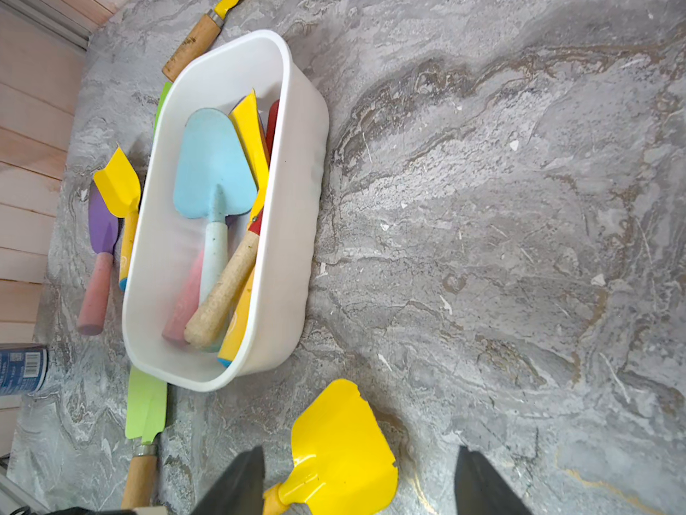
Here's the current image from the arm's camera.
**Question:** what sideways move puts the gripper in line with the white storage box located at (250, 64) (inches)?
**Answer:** left by 3.7 inches

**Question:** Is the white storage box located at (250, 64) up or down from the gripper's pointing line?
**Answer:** up

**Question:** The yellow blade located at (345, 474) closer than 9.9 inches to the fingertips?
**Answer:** yes

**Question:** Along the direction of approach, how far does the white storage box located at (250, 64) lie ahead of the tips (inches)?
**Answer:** 10.6 inches

